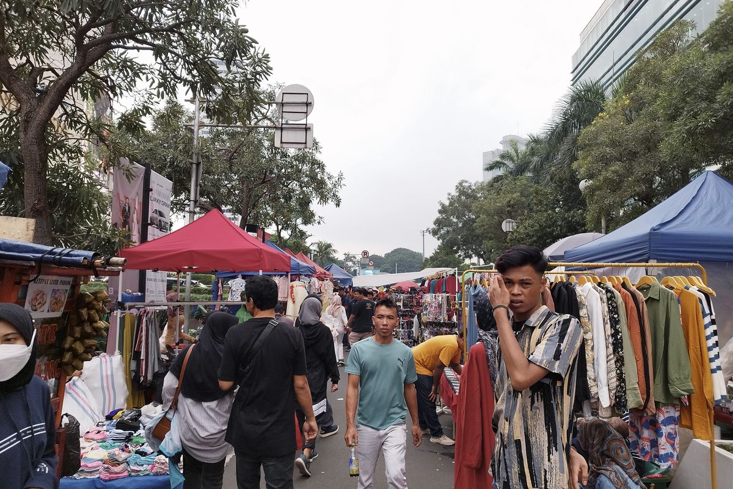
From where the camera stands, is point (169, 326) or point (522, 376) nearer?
point (522, 376)

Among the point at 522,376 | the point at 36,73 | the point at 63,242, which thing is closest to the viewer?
the point at 522,376

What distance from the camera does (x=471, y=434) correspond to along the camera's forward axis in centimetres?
361

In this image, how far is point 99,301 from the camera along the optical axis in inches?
175

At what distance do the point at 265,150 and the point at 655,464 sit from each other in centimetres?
1605

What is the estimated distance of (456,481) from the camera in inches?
144

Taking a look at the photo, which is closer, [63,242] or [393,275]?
[63,242]

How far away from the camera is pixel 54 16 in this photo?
22.2 feet

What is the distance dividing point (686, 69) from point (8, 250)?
9.59 m

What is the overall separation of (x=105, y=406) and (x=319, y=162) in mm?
14214

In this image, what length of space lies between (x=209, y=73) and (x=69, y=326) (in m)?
3.95

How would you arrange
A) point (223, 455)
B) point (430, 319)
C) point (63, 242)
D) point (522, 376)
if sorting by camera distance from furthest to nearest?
point (430, 319) → point (63, 242) → point (223, 455) → point (522, 376)

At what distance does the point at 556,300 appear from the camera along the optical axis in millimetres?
4055

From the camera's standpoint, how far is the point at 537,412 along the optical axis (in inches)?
86.9

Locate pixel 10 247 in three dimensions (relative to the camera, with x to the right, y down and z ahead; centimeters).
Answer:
(-238, 2, 330)

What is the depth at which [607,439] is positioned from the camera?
414 centimetres

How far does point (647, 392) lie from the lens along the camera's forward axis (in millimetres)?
4070

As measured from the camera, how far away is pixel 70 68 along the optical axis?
5781mm

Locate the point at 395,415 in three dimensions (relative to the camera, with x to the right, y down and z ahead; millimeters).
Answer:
(240, 1419, 4098)

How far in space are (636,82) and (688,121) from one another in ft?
19.9

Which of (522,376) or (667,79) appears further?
(667,79)

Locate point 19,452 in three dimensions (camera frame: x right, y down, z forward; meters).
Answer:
(-1.58, 0.94, 2.25)

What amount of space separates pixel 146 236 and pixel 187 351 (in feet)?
17.6
